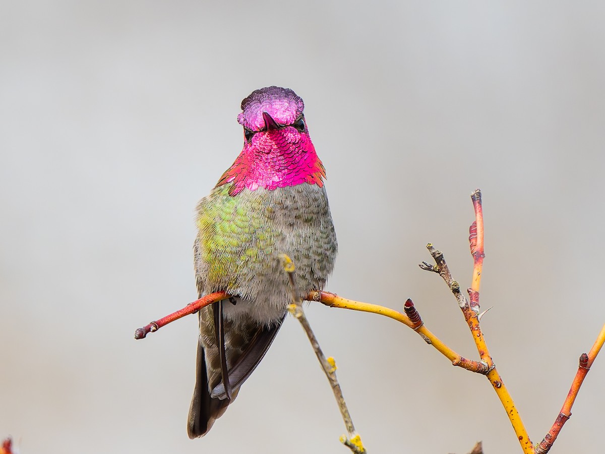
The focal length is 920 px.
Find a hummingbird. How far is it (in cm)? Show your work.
Position in the image: (255, 245)
Edge pixels: (206, 432), (294, 93)
Apparent span = sqrt((294 - 206)^2 + (432 - 93)^2) = 350 px
Physical span: about 8.2 cm
Distance = focal length * physical span / apparent span = 920 * 8.2 / 350 = 21.6 cm
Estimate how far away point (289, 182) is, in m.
0.215
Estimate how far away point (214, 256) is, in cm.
21.6
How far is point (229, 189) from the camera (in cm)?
22.0
